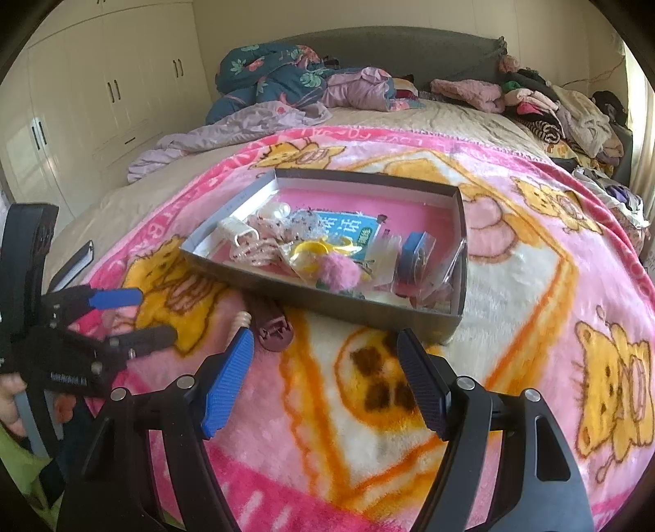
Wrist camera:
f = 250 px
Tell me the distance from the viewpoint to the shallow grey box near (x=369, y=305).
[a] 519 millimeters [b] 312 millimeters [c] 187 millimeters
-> c
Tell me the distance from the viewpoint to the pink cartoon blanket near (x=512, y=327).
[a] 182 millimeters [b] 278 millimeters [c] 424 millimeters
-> a
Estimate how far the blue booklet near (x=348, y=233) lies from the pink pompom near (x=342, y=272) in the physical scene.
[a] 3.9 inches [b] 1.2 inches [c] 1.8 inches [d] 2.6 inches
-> a
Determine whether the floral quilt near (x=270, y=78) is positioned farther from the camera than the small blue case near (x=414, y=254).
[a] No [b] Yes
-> b
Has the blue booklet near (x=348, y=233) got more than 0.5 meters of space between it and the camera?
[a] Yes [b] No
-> b
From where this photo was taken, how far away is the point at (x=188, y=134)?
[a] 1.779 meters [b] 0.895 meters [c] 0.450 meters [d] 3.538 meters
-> b
